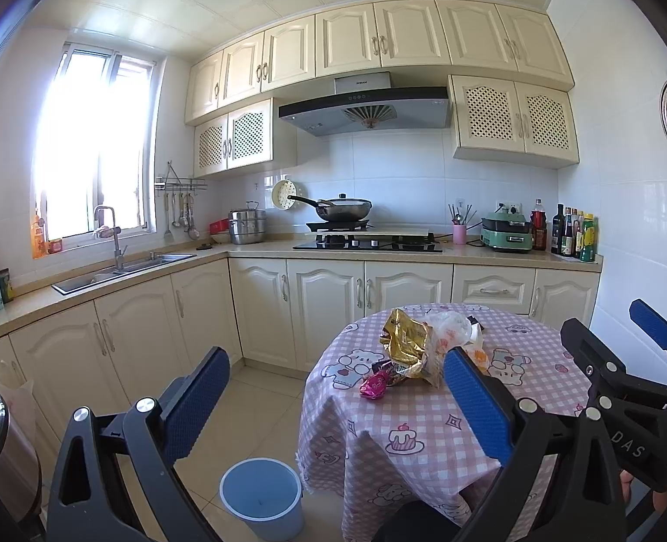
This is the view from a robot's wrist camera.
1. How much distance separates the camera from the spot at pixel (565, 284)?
roughly 91.6 cm
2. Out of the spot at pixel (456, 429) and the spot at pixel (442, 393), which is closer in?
the spot at pixel (456, 429)
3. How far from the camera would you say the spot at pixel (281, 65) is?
roughly 129.6 cm
